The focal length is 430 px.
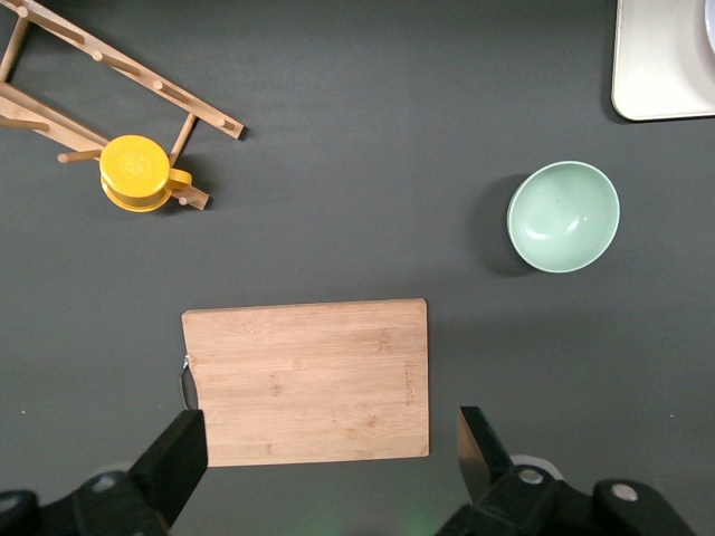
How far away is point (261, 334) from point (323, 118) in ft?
0.966

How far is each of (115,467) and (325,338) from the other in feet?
1.266

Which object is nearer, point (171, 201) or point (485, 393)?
point (171, 201)

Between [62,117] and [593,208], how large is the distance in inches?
26.27

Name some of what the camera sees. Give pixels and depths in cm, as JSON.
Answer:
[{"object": "board", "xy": [307, 380], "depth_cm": 60.5}]

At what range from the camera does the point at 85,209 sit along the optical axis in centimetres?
56.4

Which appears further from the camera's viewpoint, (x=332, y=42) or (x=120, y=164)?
(x=332, y=42)

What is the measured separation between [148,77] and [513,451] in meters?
0.697

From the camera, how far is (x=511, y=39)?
20.63 inches

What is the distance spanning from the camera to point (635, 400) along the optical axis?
0.630 meters

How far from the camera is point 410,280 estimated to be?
0.589m

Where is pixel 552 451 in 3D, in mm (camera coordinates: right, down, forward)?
(289, 270, 648)

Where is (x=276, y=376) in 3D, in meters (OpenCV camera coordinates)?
(-0.118, 0.145, 0.604)

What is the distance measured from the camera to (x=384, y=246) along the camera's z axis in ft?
1.897

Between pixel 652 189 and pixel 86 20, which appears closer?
pixel 86 20

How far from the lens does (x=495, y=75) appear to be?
533mm

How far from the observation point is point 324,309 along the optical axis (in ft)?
1.914

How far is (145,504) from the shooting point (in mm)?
92
